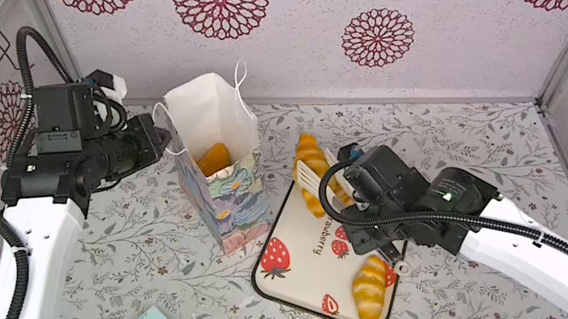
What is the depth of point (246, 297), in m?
0.92
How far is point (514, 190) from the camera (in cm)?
107.2
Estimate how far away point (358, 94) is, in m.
1.28
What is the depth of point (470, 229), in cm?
48.9
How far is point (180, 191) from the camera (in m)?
1.07
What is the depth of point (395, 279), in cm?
92.9
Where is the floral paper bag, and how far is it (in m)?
(211, 126), 1.021 m
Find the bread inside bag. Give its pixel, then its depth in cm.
(216, 156), 104.2 cm
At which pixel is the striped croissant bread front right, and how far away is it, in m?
(369, 284), 0.890 m
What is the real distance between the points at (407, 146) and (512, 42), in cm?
35.7
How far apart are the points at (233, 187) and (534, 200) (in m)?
0.67
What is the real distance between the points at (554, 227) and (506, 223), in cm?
63.3
